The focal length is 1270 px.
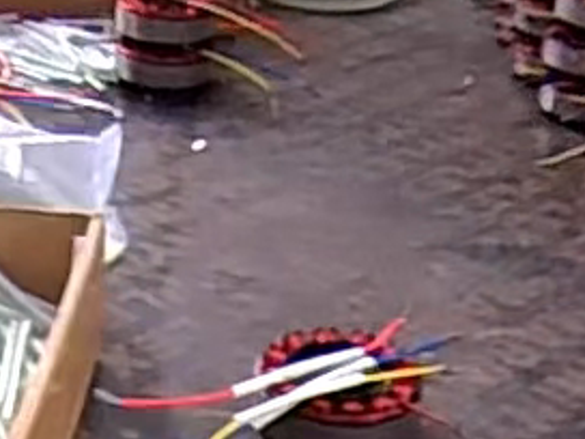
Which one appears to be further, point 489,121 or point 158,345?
point 489,121

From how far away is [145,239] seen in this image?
0.864 meters

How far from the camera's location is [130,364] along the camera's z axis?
0.712 metres

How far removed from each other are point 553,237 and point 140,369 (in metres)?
0.348

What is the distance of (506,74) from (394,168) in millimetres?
231

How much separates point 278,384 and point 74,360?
11.3 cm

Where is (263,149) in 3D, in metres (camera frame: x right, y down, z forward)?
(-0.024, -0.056, 1.035)

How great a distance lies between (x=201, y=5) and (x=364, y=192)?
0.251m

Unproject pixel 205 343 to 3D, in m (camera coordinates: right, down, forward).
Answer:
(-0.051, 0.073, 0.746)

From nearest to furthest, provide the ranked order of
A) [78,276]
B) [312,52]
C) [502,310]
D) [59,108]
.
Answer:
[78,276]
[502,310]
[59,108]
[312,52]

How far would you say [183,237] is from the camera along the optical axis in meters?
0.875

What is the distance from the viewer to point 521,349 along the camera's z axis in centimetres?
77.6

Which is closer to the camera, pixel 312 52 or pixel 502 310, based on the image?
pixel 502 310

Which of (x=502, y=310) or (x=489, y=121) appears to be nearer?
(x=502, y=310)

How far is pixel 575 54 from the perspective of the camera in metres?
1.062

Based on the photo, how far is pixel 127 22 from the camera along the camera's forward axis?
1.111 meters

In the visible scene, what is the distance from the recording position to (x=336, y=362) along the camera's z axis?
2.197 feet

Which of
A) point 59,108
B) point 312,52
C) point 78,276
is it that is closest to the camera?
point 78,276

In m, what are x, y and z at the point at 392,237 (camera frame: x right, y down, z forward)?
(0.069, 0.013, 0.903)

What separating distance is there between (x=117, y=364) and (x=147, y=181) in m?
0.268

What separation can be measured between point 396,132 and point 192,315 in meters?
0.362

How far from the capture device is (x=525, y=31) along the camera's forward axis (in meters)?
1.157

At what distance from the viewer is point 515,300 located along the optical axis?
82.8 centimetres
